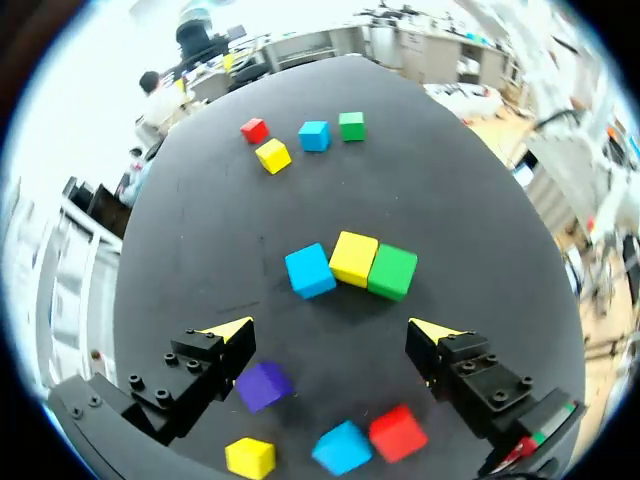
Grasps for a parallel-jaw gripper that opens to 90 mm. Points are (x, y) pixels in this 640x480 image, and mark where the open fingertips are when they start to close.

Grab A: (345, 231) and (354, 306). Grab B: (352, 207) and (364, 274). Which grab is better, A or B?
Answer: A

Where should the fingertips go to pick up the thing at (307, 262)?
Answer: [[341, 307], [353, 232]]

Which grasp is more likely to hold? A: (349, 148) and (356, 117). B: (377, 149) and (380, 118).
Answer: A

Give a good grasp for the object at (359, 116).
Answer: [[334, 132], [372, 130]]

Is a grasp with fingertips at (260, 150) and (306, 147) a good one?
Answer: No

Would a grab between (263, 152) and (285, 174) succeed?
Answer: Yes

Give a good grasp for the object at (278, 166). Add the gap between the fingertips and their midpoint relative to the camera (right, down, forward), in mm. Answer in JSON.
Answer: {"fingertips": [[258, 172], [291, 150]], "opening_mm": 53, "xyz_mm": [-72, -110, 255]}

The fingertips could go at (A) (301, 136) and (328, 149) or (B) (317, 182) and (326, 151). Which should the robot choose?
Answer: A

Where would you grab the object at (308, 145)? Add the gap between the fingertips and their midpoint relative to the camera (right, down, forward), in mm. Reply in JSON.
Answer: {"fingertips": [[298, 141], [335, 141]], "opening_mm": 54, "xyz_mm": [-18, -139, 259]}

